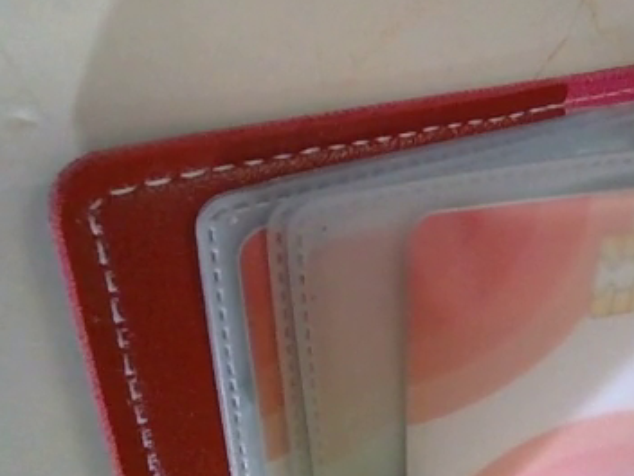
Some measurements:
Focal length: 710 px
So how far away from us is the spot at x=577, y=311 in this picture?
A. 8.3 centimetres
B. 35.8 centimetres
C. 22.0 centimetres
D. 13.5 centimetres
A. 8.3 centimetres
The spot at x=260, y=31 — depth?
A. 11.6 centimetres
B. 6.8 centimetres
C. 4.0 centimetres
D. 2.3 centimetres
B. 6.8 centimetres
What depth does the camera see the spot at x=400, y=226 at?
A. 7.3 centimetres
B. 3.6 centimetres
A. 7.3 centimetres
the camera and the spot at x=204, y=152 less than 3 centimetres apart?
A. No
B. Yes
A. No
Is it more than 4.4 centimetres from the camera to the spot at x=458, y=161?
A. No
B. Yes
B. Yes
